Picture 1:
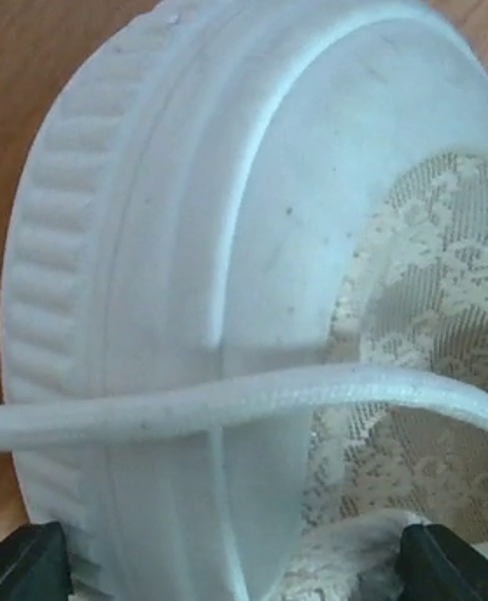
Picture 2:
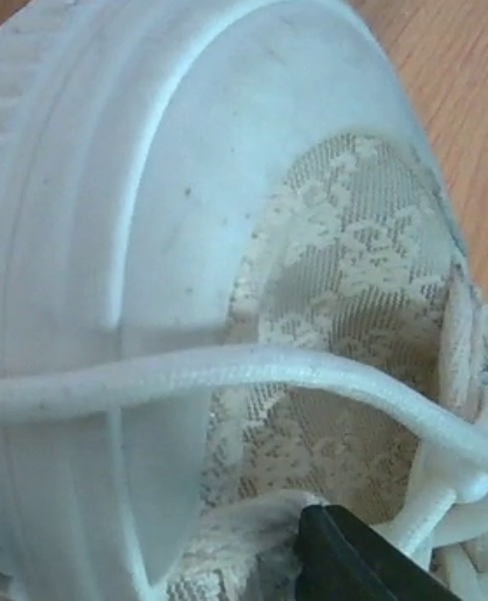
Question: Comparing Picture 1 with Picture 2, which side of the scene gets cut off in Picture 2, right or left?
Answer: left

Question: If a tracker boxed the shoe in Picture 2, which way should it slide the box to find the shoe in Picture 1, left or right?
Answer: right

